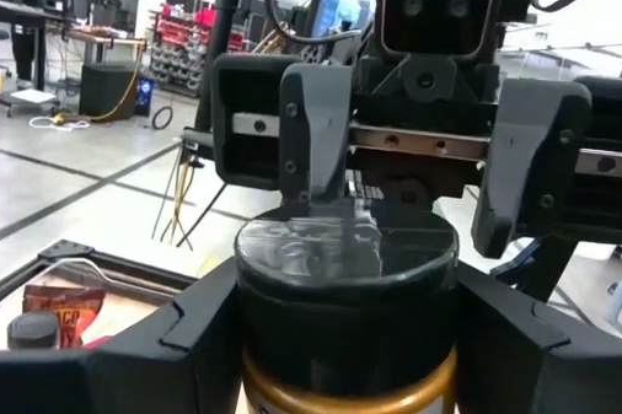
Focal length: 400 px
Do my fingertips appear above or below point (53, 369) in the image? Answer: In the image, the fingertips are above point (53, 369).
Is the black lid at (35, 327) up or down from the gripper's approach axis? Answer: In the tool frame, pointing straight at the black lid at (35, 327) requires the gripper to move down.
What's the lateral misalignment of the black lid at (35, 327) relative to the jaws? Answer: 28.0 cm left to line up with the black lid at (35, 327).
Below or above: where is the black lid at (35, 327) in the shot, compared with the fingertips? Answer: In the shot, the black lid at (35, 327) is below the fingertips.
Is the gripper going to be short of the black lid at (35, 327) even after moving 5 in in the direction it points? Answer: yep
